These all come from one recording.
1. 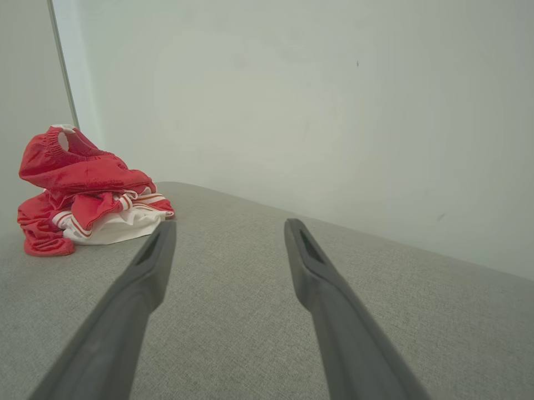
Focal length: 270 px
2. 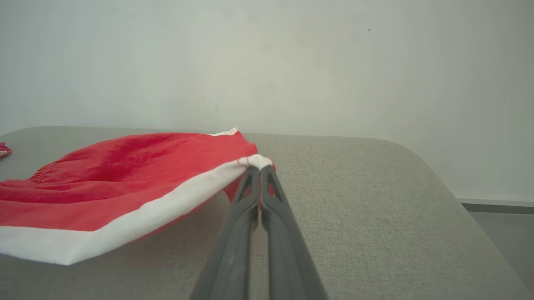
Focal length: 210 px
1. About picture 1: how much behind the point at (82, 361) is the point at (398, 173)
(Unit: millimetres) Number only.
477
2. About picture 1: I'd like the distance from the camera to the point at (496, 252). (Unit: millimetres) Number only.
483
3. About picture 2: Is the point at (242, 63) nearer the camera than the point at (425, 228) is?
no
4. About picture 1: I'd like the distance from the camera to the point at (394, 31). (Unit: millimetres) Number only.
478
